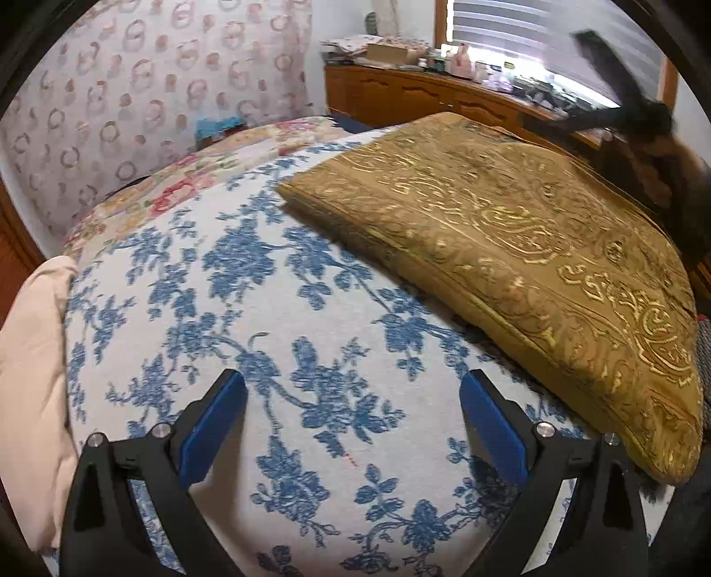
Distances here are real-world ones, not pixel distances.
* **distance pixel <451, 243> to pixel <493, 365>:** 6.7 centimeters
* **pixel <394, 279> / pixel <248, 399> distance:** 10.3 centimeters
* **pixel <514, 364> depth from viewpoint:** 12.1 centimeters
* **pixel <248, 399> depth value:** 11.9 centimeters
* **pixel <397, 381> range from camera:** 12.3 centimeters
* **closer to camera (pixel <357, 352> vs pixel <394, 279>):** pixel <357, 352>
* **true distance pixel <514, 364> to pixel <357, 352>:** 8.4 centimeters
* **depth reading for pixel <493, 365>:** 12.3 centimeters
